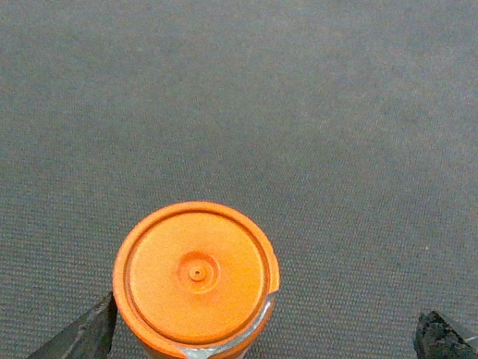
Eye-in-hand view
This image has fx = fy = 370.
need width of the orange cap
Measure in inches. 1.7 in
